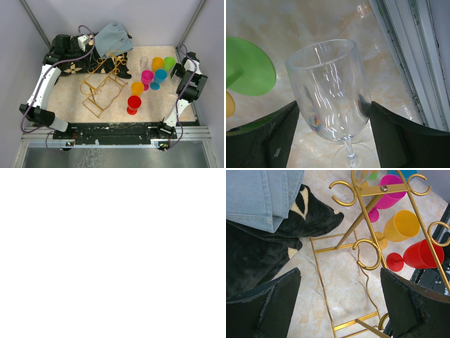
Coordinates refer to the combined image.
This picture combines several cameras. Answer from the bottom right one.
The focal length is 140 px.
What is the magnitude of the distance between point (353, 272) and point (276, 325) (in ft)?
1.315

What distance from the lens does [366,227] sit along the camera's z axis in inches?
21.13

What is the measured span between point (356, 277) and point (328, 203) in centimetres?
29.7

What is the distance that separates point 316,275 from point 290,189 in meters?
0.265

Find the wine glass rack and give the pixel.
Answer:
[377, 190]

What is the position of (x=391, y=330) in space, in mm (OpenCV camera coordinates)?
(177, 265, 469)

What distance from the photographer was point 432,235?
59.4 centimetres

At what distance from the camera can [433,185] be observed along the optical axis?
27.44 inches

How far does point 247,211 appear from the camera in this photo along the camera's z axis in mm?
254

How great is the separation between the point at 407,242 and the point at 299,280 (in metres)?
0.525

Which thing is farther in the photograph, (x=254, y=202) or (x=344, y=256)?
(x=344, y=256)

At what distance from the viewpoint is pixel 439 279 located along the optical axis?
1.778ft

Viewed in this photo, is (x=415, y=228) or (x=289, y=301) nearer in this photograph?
(x=289, y=301)

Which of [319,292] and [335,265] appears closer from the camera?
[319,292]

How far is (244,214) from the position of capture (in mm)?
253

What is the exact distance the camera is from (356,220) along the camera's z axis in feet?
0.856

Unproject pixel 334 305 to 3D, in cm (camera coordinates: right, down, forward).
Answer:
(-1.8, 16.7, 44.7)

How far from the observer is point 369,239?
20.80 inches
